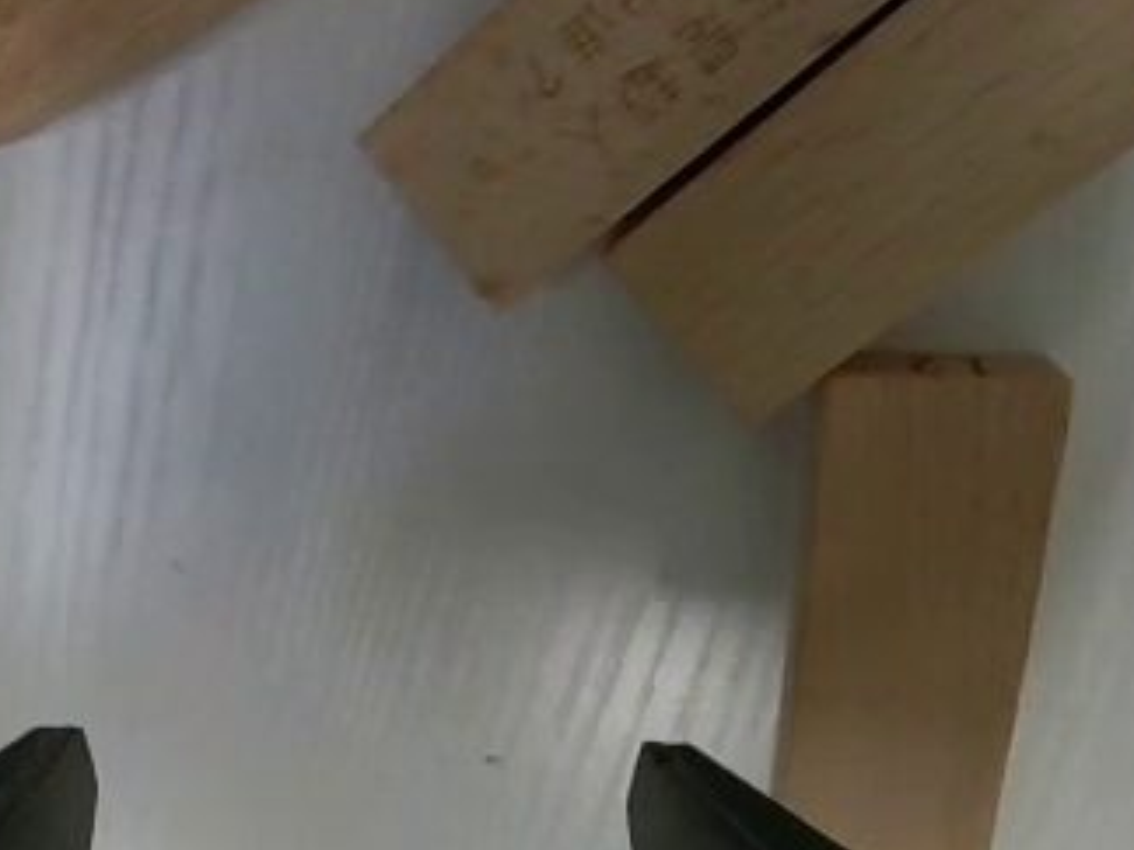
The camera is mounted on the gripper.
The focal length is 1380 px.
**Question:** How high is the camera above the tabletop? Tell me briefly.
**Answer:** The camera is at 158 millimeters.

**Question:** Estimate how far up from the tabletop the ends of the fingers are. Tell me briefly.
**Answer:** I'd estimate 34 millimeters.

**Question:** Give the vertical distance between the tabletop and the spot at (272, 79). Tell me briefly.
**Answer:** It's 0 millimeters up.

